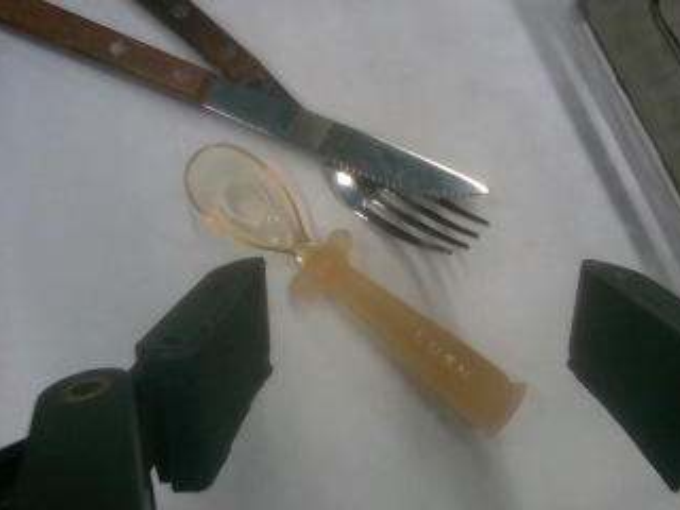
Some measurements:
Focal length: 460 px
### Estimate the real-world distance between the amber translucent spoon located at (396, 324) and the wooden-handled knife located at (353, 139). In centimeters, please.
6.7 centimeters.

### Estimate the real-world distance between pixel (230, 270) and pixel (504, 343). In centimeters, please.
10.0 centimeters.

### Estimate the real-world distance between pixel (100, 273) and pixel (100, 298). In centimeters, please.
0.9 centimeters.

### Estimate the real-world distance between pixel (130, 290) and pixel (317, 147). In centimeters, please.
8.1 centimeters.

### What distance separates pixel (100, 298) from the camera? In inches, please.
6.4 inches.

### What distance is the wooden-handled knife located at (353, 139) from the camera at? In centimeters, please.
16.4 centimeters.

